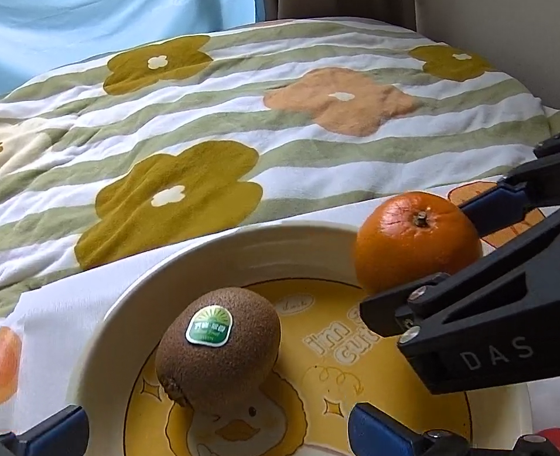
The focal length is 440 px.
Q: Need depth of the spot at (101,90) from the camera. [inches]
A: I'd say 36.7in.
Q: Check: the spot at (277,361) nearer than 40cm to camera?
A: Yes
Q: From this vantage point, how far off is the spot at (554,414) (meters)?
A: It's roughly 0.182m from the lens.
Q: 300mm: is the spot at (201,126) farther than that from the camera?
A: Yes
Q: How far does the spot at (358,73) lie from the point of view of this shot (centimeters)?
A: Depth: 91.3cm.
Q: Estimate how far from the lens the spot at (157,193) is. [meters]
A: Looks like 0.608m.
